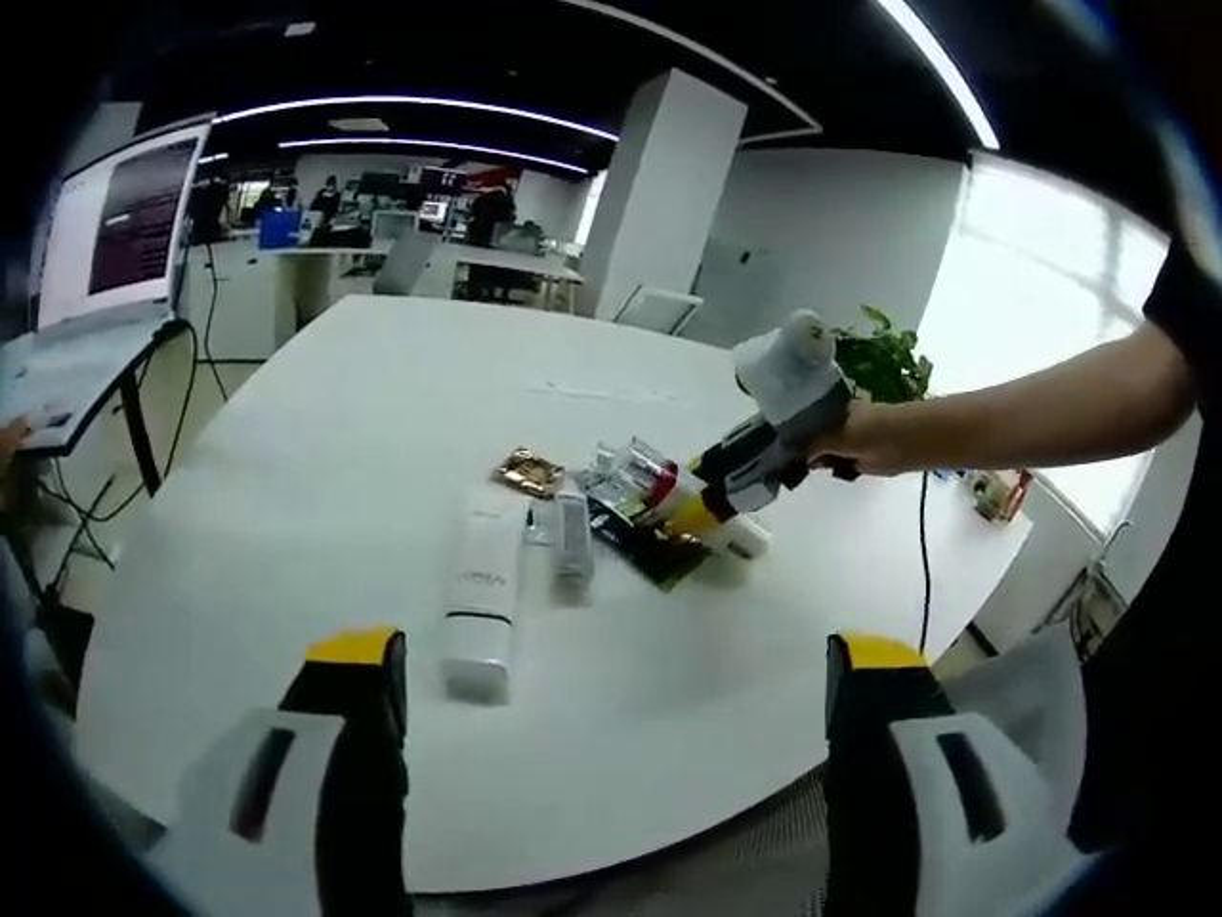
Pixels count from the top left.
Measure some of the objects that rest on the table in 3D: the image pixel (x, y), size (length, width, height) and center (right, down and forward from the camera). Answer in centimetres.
small white tube: [573, 547]; [9.3, 2.9, 3.2]; [-3.4, 6.6, 32.0] cm

